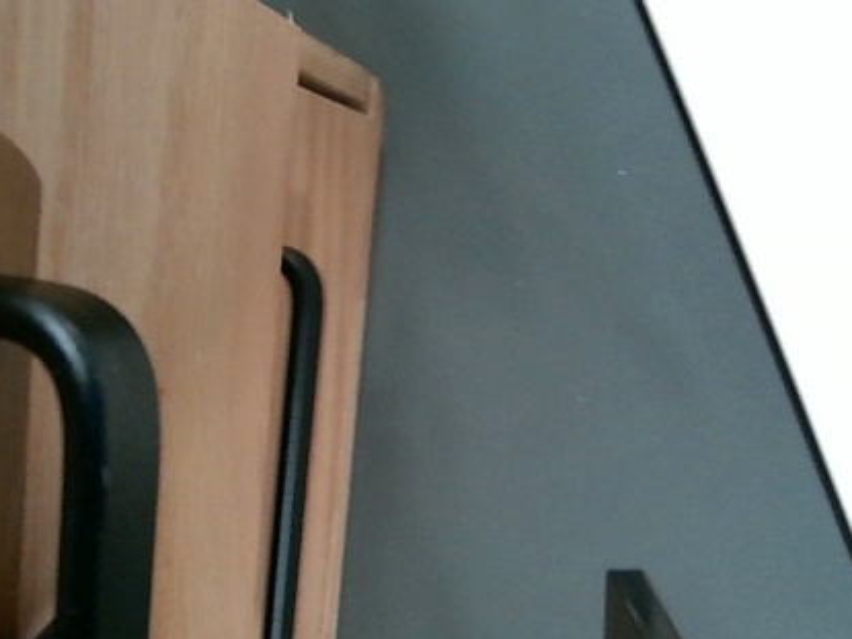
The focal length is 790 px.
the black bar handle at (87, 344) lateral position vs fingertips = left by 3.4 cm
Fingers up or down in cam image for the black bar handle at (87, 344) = up
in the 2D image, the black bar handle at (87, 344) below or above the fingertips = above
